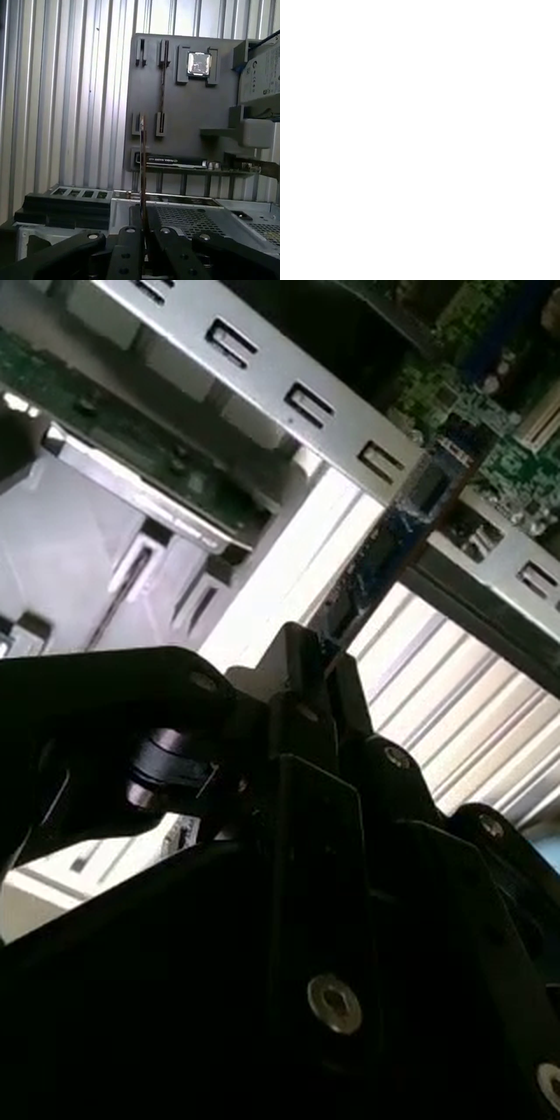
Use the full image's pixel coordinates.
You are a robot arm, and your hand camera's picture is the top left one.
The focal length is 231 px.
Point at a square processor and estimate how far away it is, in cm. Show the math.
Position in the image: (199, 64)
Edge pixels: (198, 76), (199, 52)
Span in pixels = √((199 - 198)² + (76 - 52)²) = 24 px
Real span ≈ 3.6 cm
Distance from the camera = focal length × real span / span in pixels = 231 × 3.6 / 24 = 34.6 cm
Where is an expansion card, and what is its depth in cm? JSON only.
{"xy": [201, 163], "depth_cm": 29.2}
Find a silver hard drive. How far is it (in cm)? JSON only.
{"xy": [274, 70], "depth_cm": 27.2}
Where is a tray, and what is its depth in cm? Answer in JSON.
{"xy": [189, 110], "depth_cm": 35.9}
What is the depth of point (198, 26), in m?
0.359
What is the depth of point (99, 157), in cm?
36.6
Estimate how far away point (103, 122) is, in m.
0.364
